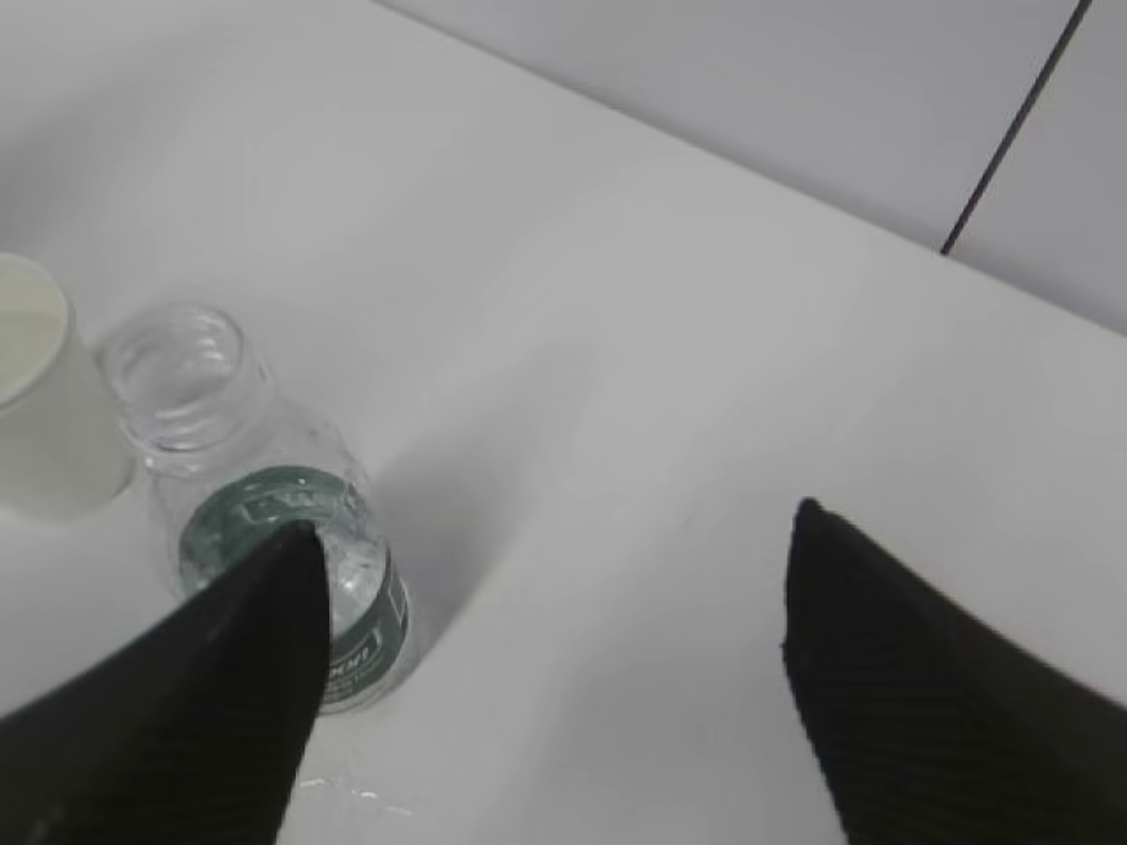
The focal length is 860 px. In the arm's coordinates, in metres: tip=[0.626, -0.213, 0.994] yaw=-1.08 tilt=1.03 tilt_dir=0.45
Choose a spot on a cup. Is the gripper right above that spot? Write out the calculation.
Cup: pixel (64, 449)
Spot straight below the gripper: (509, 820)
Error right in the picture ~ -0.164 m
Error up in the picture ~ 0.116 m
Picture right, in the arm's axes = (cos(yaw), sin(yaw)) = (cos(-1.08), sin(-1.08)) = (0.471, -0.882)
Picture up, in the arm's axes = (-sin(yaw), cos(yaw)) = (0.882, 0.471)
Move = error right * picture right + error up * picture up = -0.164 * (0.471, -0.882) + 0.116 * (0.882, 0.471) = (0.025, 0.199) m
Target = tip + move = (0.626, -0.213) + (0.025, 0.199) = (0.651, -0.014) m
Distance to move = sqrt(0.025**2 + 0.199**2) = 0.201 m
Lined up (within 0.02 m)? 0.201 >= 0.02, so no
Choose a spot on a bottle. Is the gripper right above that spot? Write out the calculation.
Bottle: pixel (243, 462)
Spot straight below the gripper: (509, 820)
Error right in the picture ~ -0.068 m
Error up in the picture ~ 0.055 m
Picture right, in the arm's axes = (cos(yaw), sin(yaw)) = (cos(-1.08), sin(-1.08)) = (0.471, -0.882)
Picture up, in the arm's axes = (-sin(yaw), cos(yaw)) = (0.882, 0.471)
Move = error right * picture right + error up * picture up = -0.068 * (0.471, -0.882) + 0.055 * (0.882, 0.471) = (0.016, 0.086) m
Target = tip + move = (0.626, -0.213) + (0.016, 0.086) = (0.642, -0.127) m
Distance to move = sqrt(0.016**2 + 0.086**2) = 0.087 m
Lined up (within 0.02 m)? 0.087 >= 0.02, so no
